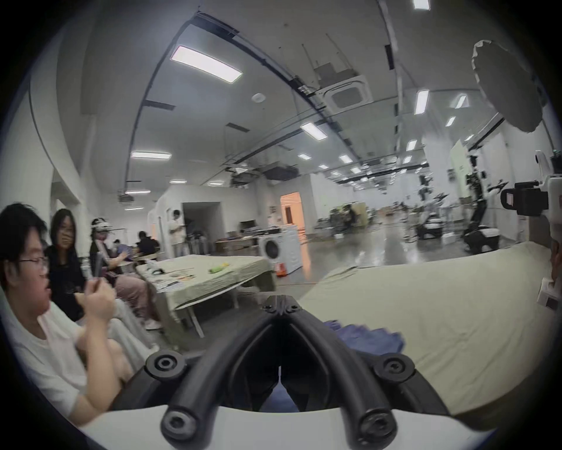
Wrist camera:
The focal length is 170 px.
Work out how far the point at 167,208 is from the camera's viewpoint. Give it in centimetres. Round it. 548 centimetres.
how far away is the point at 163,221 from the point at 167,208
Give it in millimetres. 996 millimetres.
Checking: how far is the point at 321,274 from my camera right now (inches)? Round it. 103 inches.
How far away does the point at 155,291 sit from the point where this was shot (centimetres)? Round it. 97 centimetres.
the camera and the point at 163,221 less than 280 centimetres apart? No.
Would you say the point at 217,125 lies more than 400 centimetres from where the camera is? Yes.
